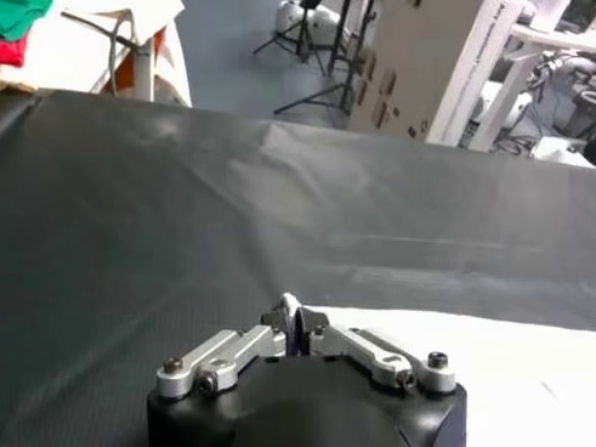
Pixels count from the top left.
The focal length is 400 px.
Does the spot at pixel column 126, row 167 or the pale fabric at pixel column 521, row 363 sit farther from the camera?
the spot at pixel column 126, row 167
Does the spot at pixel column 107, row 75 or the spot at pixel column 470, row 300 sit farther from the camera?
the spot at pixel column 107, row 75
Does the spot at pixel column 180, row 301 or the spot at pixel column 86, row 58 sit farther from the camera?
the spot at pixel column 86, row 58
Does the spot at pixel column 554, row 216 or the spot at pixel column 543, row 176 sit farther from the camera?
the spot at pixel column 543, row 176
